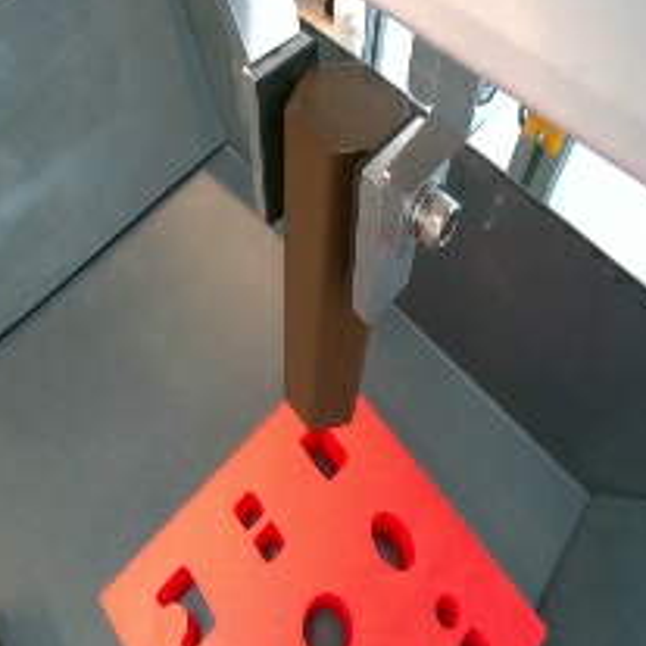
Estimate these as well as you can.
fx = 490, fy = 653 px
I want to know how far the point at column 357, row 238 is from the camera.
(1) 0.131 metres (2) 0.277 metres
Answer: 1
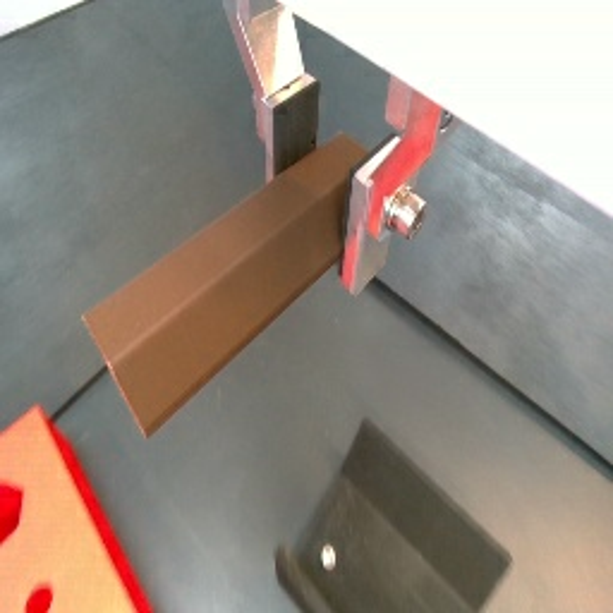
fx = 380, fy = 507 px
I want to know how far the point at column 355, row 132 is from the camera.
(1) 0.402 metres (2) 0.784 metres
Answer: 1
